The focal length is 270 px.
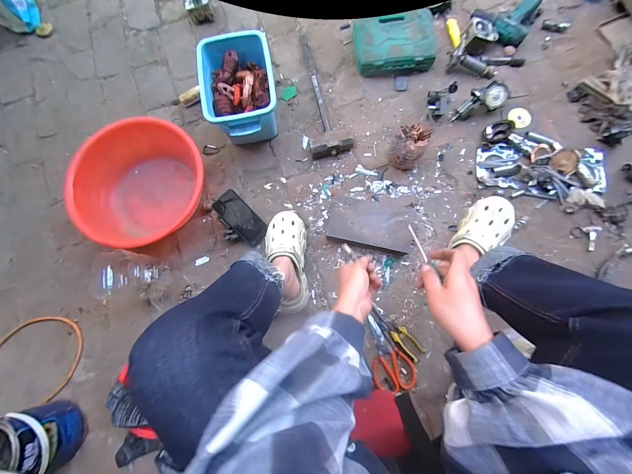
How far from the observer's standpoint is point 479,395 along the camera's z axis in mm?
291

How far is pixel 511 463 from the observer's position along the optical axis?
0.897 feet

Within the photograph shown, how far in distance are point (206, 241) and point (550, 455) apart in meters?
0.788

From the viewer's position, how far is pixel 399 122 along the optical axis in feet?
2.677

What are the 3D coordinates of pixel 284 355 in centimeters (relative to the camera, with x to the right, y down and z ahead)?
(-3.4, 12.8, 29.2)

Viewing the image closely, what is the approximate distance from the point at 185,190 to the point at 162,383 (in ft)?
2.198

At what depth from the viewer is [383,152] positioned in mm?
804

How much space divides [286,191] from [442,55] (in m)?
0.635

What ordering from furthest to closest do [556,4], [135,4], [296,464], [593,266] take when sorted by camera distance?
[135,4] > [556,4] > [593,266] > [296,464]

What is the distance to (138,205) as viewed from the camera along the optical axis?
852 mm

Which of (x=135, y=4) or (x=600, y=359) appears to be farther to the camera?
(x=135, y=4)

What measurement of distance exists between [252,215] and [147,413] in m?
0.552

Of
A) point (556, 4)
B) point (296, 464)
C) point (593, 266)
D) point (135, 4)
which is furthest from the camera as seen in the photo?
point (135, 4)

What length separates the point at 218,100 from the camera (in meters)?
0.725

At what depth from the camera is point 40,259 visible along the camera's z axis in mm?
777

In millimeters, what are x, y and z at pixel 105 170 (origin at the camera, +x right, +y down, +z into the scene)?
(-591, -188, 766)

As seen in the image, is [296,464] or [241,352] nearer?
[296,464]

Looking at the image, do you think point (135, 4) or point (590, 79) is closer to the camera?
point (590, 79)

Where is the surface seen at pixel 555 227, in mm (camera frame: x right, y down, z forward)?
(639, -26, 727)

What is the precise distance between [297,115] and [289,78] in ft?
0.433

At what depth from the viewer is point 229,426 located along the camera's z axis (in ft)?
0.825

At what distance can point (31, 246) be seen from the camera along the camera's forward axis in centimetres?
80.9

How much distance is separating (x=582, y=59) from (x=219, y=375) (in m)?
1.195
